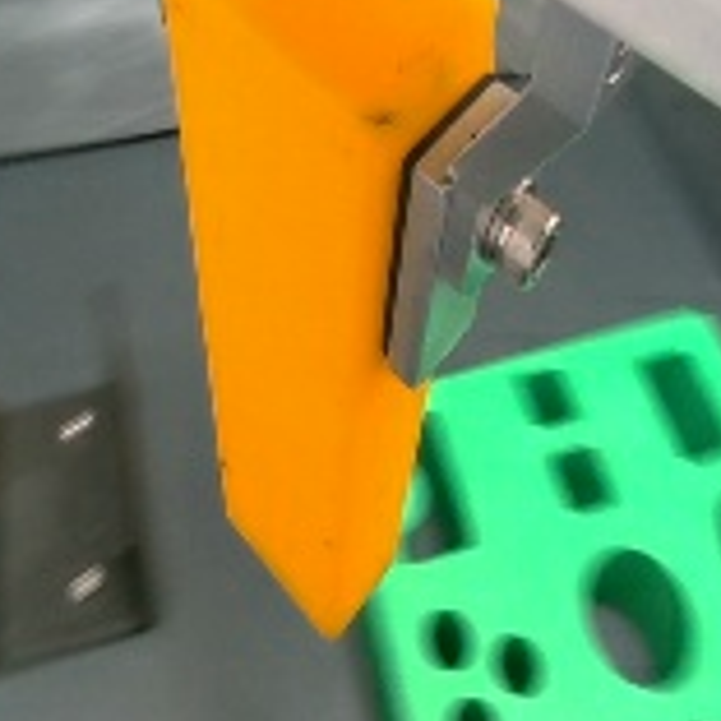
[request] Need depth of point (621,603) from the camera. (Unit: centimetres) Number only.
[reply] 39.7
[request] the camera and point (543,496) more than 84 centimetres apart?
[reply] no
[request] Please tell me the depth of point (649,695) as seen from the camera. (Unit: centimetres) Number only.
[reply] 33.4
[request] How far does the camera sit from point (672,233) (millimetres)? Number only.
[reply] 541
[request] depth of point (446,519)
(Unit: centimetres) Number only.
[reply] 40.1
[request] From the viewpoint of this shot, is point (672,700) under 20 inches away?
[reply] yes
